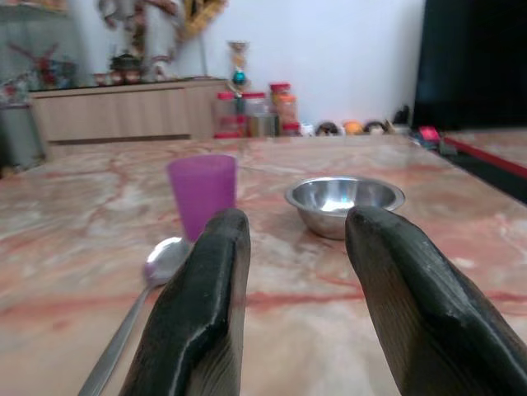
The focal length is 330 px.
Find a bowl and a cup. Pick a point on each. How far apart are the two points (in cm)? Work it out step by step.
Bowl: at (323, 200), depth ≈ 40.5 cm
Cup: at (187, 176), depth ≈ 33.1 cm
Gap in the image plane ≈ 15.1 cm
Depth gap = 40.5 - 33.1 = 7.4 cm
Distance = √(gap in the image plane² + depth gap²) = √(15.1² + 7.4²) = 16.8 cm
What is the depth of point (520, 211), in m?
0.400
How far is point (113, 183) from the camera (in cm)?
61.3
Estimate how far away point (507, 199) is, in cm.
43.9
